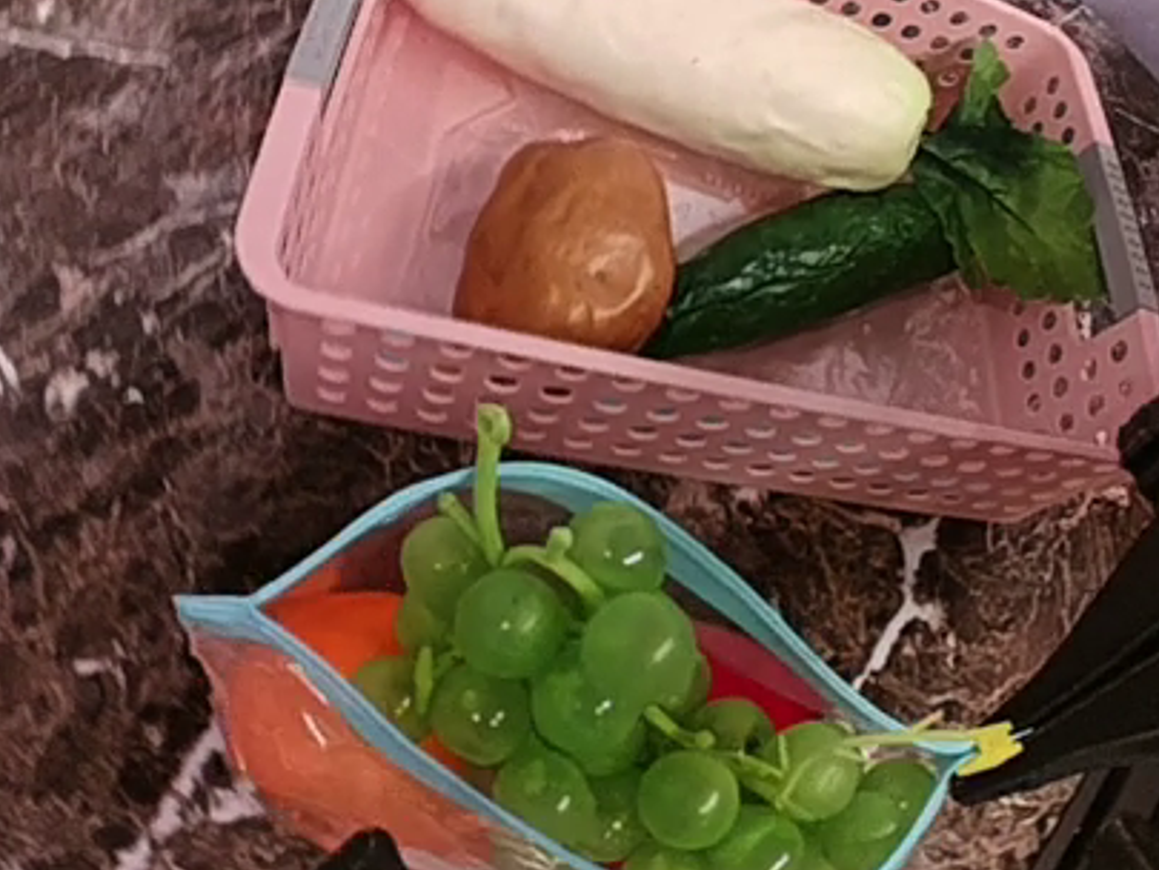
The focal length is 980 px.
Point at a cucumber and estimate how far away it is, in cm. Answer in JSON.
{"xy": [831, 256], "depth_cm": 34.0}
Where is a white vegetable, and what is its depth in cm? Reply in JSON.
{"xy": [653, 35], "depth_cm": 31.3}
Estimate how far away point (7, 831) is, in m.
0.189
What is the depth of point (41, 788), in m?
0.199
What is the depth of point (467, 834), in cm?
16.5
